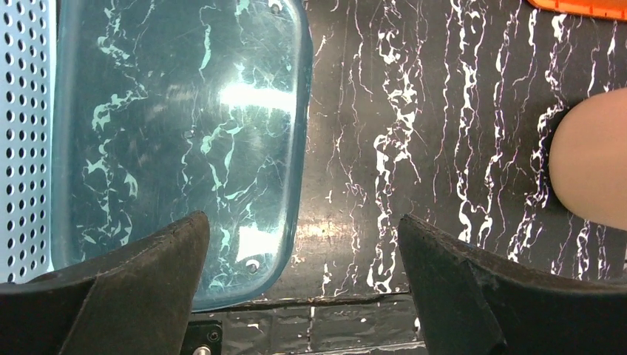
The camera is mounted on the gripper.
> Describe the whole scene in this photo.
A dark surface with white marble-like veins is seen from above, with two dark gripper fingers reaching in from the bottom. A translucent blue-green tub lies on the left beside a pale perforated plastic item. On the right are a rounded tan object and, in the top corner, part of something orange.
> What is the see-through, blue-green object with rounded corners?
It looks like a translucent plastic tub or tray.
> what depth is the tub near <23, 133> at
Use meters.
Close to 0.273 m.
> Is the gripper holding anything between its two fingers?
No, there is nothing gripped between the two fingers.
